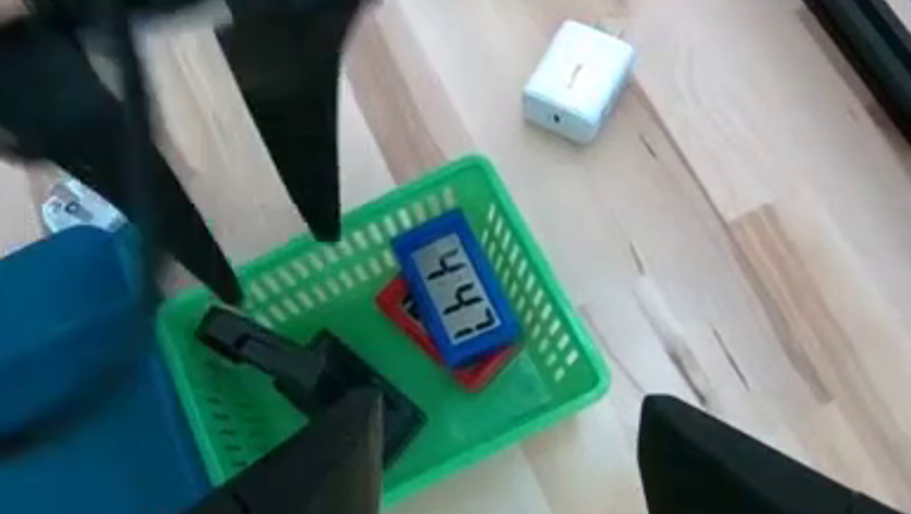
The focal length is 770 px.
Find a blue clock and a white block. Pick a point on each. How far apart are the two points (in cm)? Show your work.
Blue clock: at (469, 320), depth ≈ 32.6 cm
White block: at (578, 76), depth ≈ 35.9 cm
Offset in the image plane ≈ 12.4 cm
Depth offset = 35.9 - 32.6 = 3.3 cm
Distance = √(offset in the image plane² + depth offset²) = √(12.4² + 3.3²) = 12.8 cm
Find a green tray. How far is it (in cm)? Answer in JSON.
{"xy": [315, 280], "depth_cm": 34.1}
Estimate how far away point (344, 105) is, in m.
0.40
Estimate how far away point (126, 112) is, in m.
0.18
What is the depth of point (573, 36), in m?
0.37
